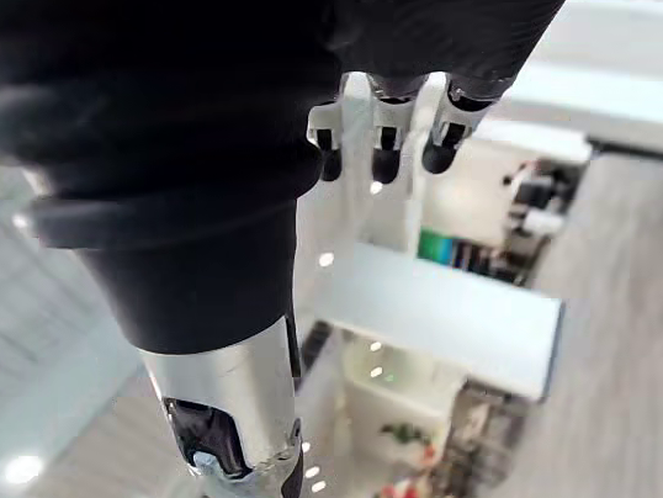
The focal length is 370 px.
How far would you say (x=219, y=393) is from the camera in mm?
65

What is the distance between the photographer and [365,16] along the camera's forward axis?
6.6cm

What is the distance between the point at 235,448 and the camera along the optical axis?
0.231 feet

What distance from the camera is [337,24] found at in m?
0.055

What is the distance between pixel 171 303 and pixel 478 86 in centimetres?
10.0

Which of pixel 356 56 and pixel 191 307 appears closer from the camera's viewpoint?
pixel 191 307

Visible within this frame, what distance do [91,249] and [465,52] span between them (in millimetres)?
81

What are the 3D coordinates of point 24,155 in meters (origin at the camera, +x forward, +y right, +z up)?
(0.043, -0.034, 0.010)

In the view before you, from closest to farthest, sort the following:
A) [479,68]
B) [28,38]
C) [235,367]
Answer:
[28,38], [235,367], [479,68]

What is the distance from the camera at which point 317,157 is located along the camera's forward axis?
5.6cm

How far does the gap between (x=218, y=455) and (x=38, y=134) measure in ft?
0.197

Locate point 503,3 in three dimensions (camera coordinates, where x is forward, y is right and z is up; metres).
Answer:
(0.068, 0.031, 0.044)

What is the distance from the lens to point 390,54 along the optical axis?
0.082m

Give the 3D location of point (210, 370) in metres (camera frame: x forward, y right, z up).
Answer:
(0.063, -0.020, -0.021)

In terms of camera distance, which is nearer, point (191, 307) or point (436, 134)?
point (191, 307)

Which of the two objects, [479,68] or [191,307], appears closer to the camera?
[191,307]

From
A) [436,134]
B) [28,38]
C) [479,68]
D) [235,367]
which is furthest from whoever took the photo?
[436,134]

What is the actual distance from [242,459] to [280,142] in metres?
0.060

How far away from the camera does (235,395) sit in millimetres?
66

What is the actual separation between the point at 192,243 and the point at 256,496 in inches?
2.27

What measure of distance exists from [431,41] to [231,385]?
0.078m

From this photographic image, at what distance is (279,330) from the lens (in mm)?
67

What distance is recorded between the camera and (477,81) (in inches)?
4.04
